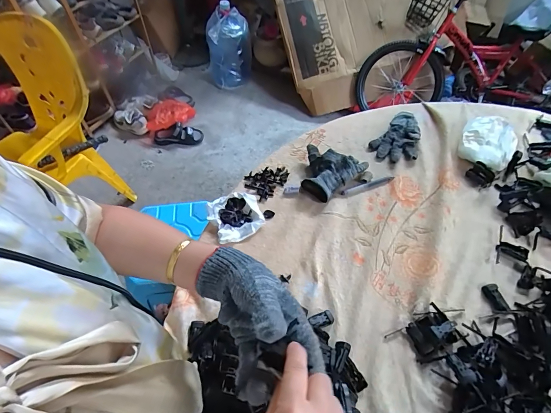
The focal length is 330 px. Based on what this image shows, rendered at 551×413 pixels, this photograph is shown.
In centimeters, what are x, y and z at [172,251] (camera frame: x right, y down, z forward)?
(-11.8, 5.1, 37.8)

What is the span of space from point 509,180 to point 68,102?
1.597 metres

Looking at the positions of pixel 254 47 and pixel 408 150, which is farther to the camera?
pixel 254 47

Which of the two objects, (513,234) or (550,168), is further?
(550,168)

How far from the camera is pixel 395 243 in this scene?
0.608 m

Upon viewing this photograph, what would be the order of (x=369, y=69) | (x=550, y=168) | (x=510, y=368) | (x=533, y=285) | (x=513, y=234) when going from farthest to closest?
(x=369, y=69), (x=550, y=168), (x=513, y=234), (x=533, y=285), (x=510, y=368)

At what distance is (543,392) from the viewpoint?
0.443 metres

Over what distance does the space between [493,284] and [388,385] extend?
9.79 inches

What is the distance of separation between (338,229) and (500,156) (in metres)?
0.395

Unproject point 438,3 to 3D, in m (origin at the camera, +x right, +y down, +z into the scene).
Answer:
(0.945, -1.174, 1.901)

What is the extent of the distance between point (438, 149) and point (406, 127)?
0.300 ft

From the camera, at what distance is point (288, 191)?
68.5 centimetres

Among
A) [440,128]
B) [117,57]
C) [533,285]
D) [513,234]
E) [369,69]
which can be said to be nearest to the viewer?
[533,285]

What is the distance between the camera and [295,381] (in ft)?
0.806

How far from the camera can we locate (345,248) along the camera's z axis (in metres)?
0.603

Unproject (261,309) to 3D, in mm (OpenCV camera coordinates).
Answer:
(-12, 90, 286)

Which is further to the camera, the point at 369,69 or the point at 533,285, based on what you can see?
the point at 369,69

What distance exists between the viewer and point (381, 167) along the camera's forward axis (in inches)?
28.41

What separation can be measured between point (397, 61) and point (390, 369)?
6.696ft

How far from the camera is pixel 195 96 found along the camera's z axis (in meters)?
2.423

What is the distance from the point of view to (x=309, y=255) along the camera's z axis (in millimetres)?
597

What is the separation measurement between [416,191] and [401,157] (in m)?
0.095

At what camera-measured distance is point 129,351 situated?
0.260 m
